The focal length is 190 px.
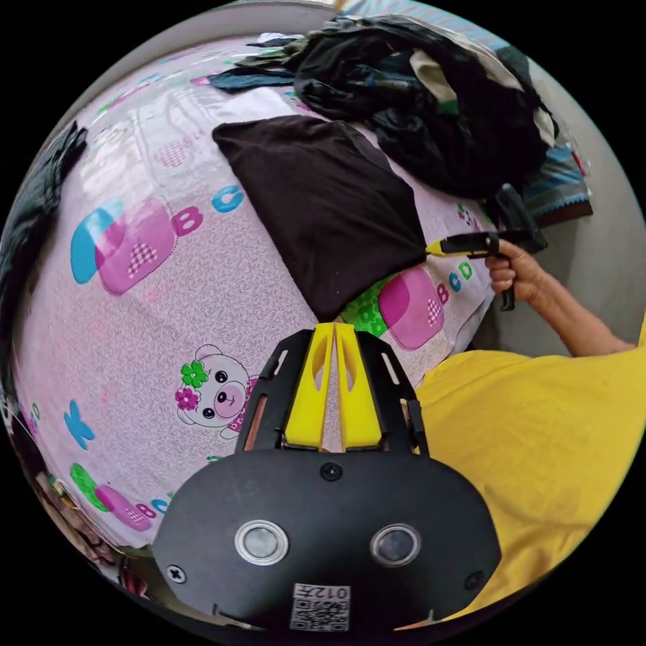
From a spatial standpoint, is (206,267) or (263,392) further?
(206,267)

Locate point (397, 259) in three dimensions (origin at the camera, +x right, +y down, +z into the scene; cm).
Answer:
(11.5, -11.1, 27.9)

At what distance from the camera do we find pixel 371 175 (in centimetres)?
25.8

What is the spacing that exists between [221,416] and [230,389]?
0.138ft

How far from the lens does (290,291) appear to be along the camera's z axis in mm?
242

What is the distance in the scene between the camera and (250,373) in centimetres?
23.2

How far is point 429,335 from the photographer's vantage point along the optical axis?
32.3 cm

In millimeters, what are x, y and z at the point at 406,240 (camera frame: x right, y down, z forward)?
(138, -150, 284)

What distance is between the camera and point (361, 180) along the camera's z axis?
0.838ft

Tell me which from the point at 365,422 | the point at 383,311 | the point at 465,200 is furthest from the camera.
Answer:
the point at 465,200

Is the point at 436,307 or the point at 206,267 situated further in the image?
the point at 436,307

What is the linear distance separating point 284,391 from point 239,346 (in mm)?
177

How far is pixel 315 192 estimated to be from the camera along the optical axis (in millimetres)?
237

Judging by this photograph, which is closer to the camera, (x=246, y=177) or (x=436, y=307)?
(x=246, y=177)

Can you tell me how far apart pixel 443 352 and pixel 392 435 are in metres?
0.344

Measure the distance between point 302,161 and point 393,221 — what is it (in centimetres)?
18.0

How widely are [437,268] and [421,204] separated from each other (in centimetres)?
16.1

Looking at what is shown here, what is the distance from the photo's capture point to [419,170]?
33.2cm

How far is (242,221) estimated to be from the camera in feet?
0.721

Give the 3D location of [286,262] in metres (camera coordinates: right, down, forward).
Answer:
(-0.052, -0.088, 0.237)

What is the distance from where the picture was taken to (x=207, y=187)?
202 mm

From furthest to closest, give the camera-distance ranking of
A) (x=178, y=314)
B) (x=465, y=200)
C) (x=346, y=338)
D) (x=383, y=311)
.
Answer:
(x=465, y=200) > (x=383, y=311) > (x=178, y=314) > (x=346, y=338)

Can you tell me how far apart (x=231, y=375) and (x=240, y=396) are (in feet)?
0.098
